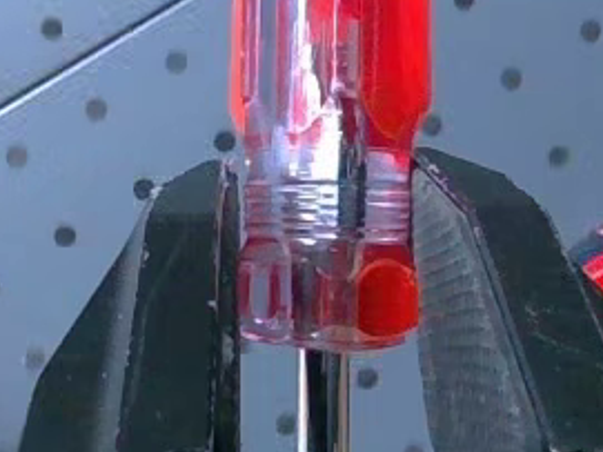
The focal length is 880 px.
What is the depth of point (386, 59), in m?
0.103
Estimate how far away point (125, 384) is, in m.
0.067
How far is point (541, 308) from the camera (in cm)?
6.9
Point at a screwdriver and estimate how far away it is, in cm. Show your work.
Location: (332, 76)
Endpoints: (232, 106), (428, 106)
Size in the image = 428 − 232 = 196 px
True size ≈ 2.4 cm
Depth = focal length × true size ÷ size in the image = 880 × 2.4 ÷ 196 = 10.8 cm
